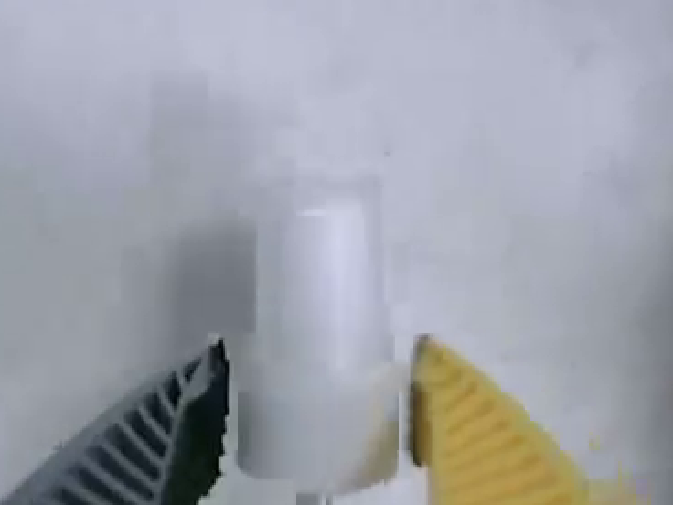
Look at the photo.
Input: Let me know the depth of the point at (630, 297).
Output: Approx. 14.2 centimetres.
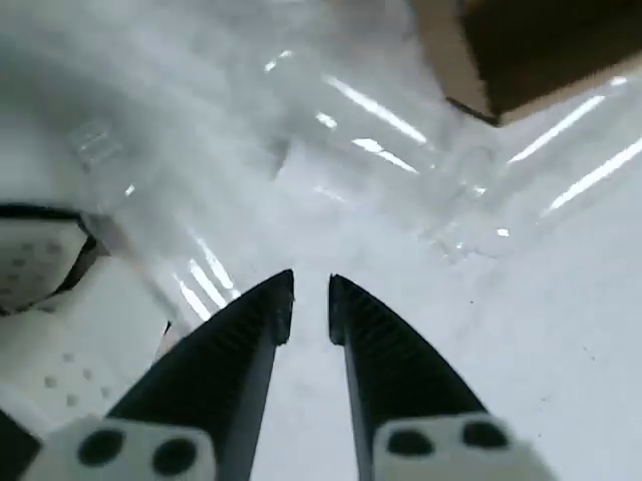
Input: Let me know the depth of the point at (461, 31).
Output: Approx. 18.4 centimetres.
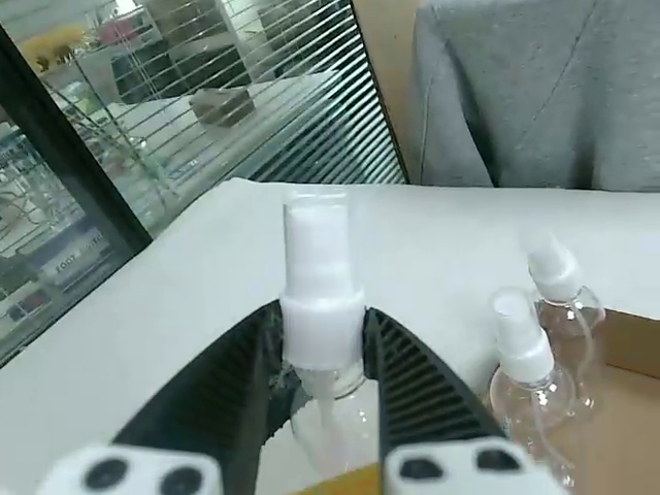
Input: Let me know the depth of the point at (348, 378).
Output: Approx. 13.3 centimetres.
